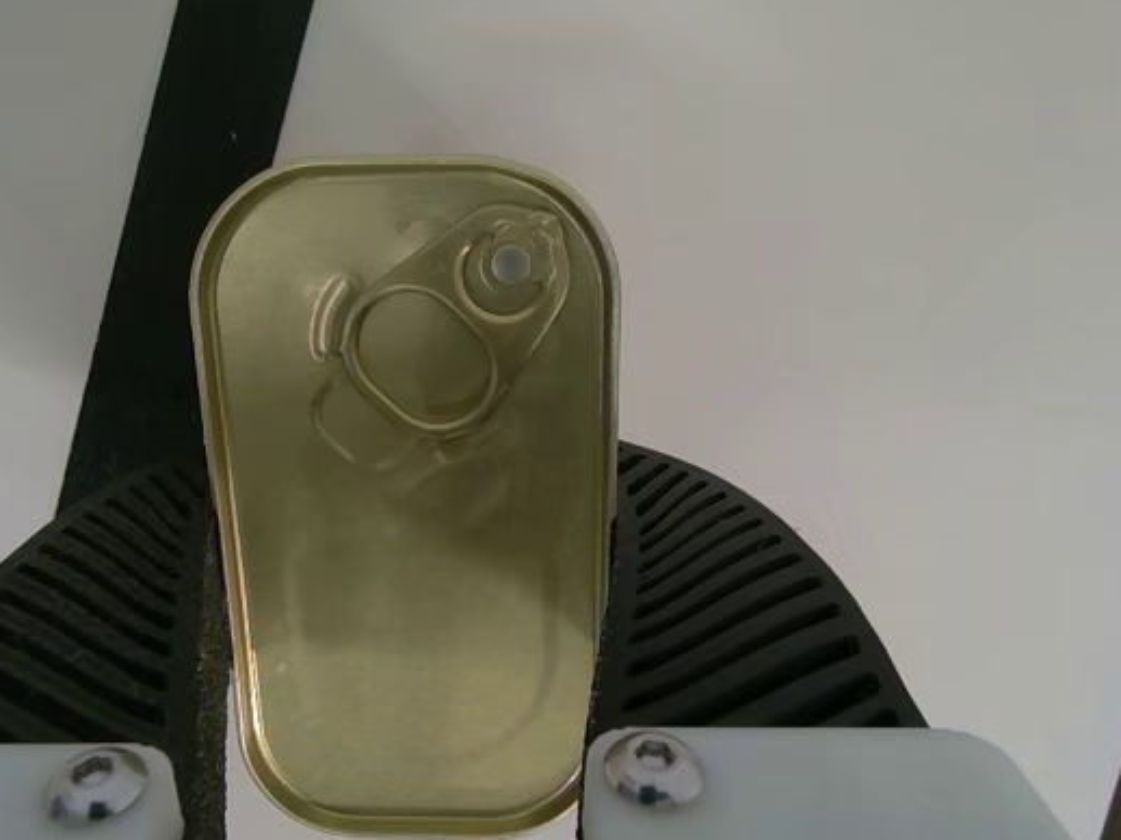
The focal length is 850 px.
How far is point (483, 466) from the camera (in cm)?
10.5
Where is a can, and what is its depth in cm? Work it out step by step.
Pixel: (405, 317)
Edges: (404, 159), (404, 834)
Span in pixels = 834 − 159 = 675 px
Real span ≈ 8.7 cm
Depth = focal length × real span / span in pixels = 850 × 8.7 / 675 = 11.0 cm
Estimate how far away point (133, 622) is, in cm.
8.8
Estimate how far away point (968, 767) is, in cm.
6.4
